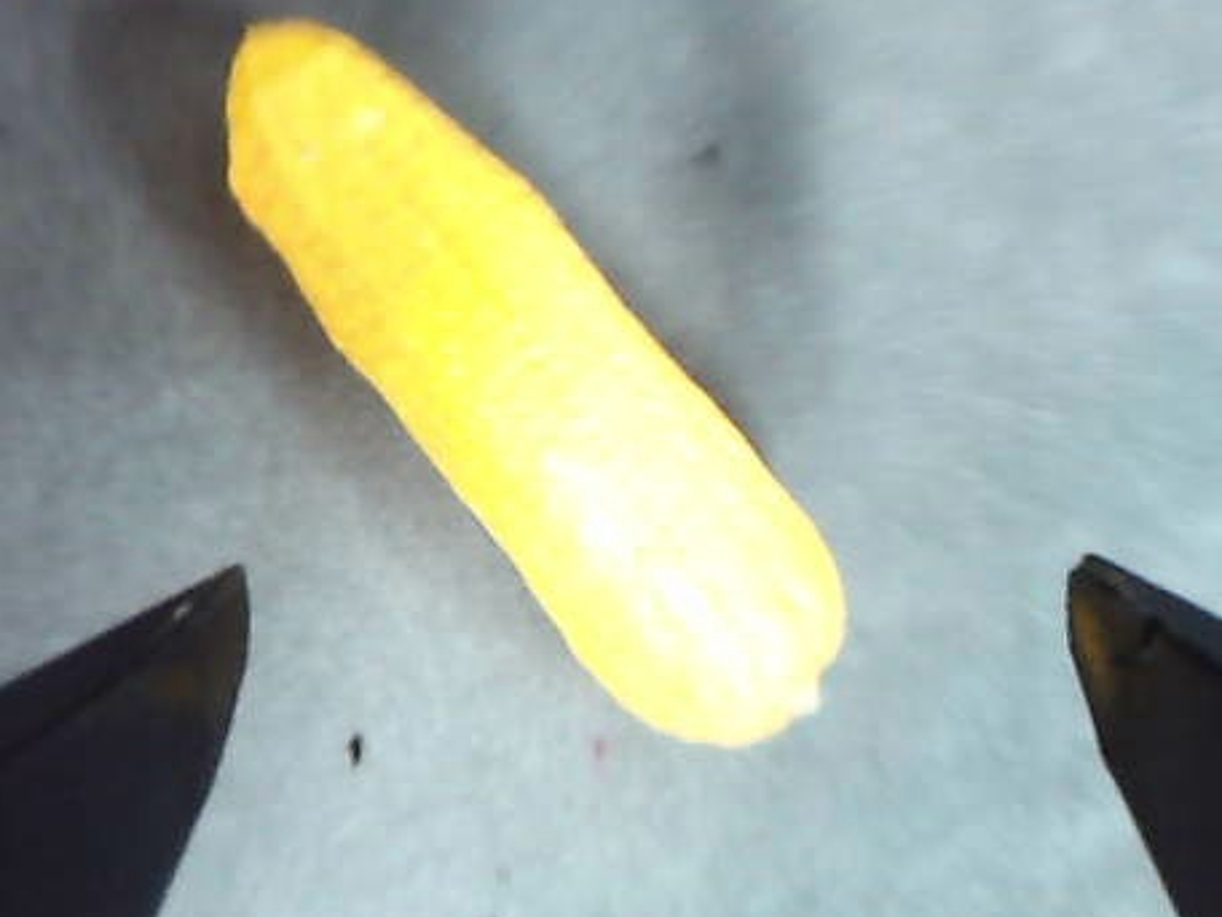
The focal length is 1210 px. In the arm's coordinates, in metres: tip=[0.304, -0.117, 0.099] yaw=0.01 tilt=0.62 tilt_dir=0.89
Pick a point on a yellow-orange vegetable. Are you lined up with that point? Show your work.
Yellow-orange vegetable: at (671, 556)
Where the gripper would land, going straight down: (501, 568)
Offset right in the image ~ 0.021 m
Offset up in the image ~ 0.002 m
Image right, in the arm's axes = (cos(yaw), sin(yaw)) = (cos(0.01), sin(0.01)) = (1.000, 0.010)
Image up, in the arm's axes = (-sin(yaw), cos(yaw)) = (-0.010, 1.000)
Move = offset right * image right + offset up * image up = 0.021 * (1.000, 0.010) + 0.002 * (-0.010, 1.000) = (0.021, 0.002) m
New position = tip + move = (0.304, -0.117) + (0.021, 0.002) = (0.325, -0.115) m
Distance to move = sqrt(0.021**2 + 0.002**2) = 0.021 m
Lined up (within 0.02 m)? 0.021 >= 0.02, so no
